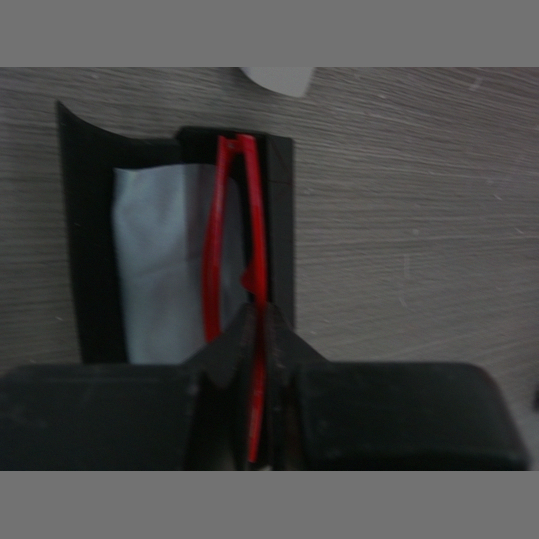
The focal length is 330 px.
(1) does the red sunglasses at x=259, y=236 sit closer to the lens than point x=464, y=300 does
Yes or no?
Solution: Yes
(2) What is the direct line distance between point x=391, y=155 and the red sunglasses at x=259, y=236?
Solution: Around 0.135 m
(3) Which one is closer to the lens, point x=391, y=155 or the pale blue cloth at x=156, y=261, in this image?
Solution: The pale blue cloth at x=156, y=261
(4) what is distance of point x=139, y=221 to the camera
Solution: Around 0.130 m
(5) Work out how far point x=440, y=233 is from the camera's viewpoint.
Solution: Around 0.244 m
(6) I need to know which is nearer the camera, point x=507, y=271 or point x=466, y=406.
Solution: Point x=466, y=406
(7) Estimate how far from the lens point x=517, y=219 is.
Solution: Around 0.286 m
